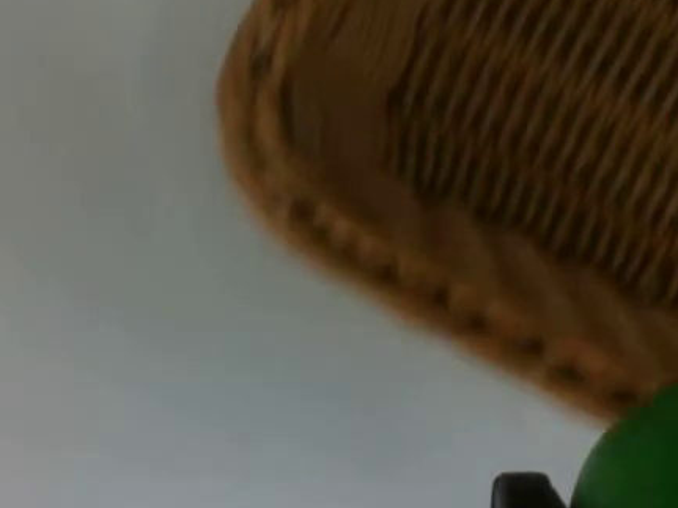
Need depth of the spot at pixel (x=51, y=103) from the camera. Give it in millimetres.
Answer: 264
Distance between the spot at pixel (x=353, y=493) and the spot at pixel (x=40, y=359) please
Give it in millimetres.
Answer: 93
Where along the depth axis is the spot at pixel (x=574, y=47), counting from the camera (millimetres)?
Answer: 251
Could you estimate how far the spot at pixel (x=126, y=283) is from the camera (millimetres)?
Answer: 265
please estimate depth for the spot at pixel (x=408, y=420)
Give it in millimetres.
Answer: 266
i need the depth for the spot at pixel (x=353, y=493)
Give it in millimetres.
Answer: 266
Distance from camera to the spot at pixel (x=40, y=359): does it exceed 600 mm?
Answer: no
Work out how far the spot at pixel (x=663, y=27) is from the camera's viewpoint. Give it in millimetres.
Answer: 249
